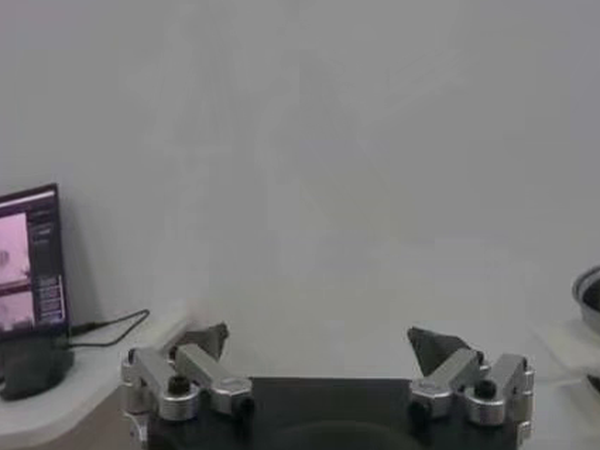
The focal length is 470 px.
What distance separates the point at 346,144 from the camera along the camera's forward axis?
707mm

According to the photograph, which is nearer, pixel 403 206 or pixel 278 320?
pixel 403 206

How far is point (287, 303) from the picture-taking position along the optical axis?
747 mm

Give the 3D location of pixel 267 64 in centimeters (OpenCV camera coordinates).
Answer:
(-5.0, -24.9, 71.7)

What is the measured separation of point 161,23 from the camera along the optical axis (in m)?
0.742

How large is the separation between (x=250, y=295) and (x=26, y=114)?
1.649 feet

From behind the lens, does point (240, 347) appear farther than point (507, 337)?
Yes

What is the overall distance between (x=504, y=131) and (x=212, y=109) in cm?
44.4

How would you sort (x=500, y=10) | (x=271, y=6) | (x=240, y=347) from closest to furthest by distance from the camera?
(x=500, y=10) → (x=271, y=6) → (x=240, y=347)

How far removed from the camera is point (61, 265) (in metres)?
0.754

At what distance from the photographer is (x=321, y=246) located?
72.9cm

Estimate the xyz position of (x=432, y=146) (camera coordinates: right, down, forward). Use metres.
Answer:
(0.196, -0.117, 0.684)

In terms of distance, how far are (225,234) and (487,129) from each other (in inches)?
16.99

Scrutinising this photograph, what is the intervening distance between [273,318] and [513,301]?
367mm

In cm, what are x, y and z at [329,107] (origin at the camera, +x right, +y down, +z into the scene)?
(4.5, -17.8, 70.6)

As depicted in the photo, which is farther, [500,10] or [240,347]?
[240,347]

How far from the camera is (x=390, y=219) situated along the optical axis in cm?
70.6

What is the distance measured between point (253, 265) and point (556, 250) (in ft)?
1.494

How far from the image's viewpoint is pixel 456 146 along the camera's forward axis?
2.222ft

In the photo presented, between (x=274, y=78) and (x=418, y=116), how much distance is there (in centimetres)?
22.7

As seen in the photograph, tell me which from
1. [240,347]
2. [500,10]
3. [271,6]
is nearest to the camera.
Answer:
[500,10]

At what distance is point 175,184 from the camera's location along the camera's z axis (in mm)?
764

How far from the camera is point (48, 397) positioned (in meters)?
0.510
